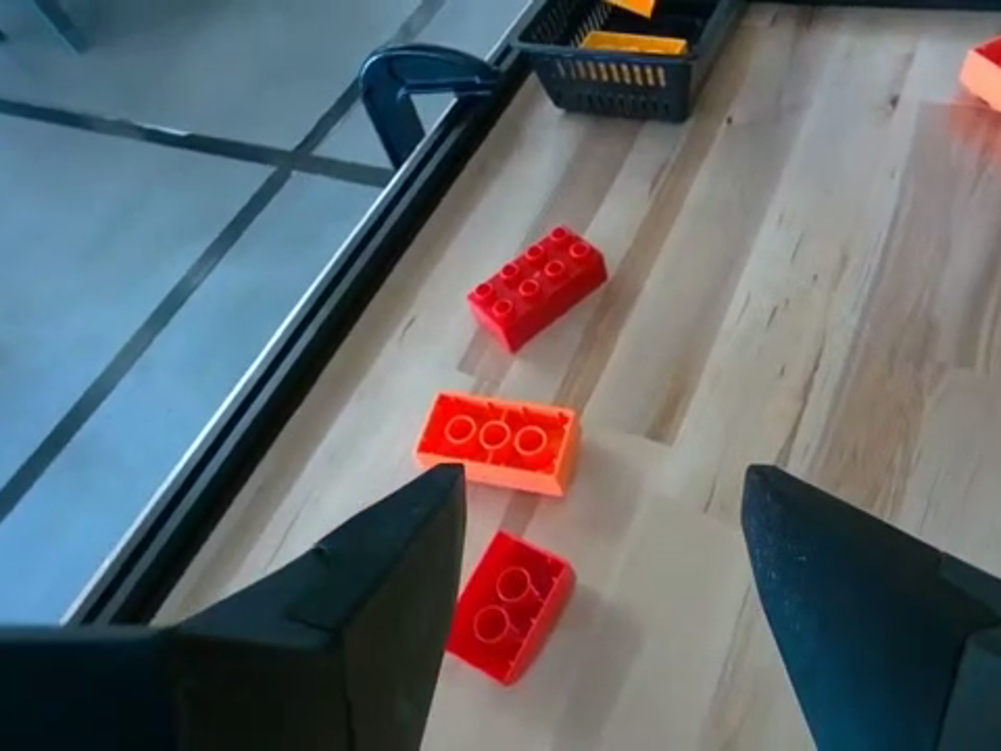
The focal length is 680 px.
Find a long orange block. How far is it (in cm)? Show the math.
Position in the image: (511, 439)
Endpoints: (491, 482), (505, 400)
Size in the image = √((505 − 491)² + (482 − 400)²) = 83 px
Real size ≈ 3.6 cm
Distance from the camera = focal length × real size ÷ size in the image = 680 × 3.6 ÷ 83 = 29.5 cm
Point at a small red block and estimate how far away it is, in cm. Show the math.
Position in the image: (553, 274)
Endpoints: (485, 326), (592, 245)
Size in the image = √((592 − 485)² + (326 − 245)²) = 134 px
Real size ≈ 6.5 cm
Distance from the camera = focal length × real size ÷ size in the image = 680 × 6.5 ÷ 134 = 33.0 cm
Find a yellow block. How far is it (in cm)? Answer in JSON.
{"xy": [641, 42], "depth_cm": 40.2}
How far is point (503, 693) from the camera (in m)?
0.248
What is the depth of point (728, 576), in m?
0.254
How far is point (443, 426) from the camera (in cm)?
29.4
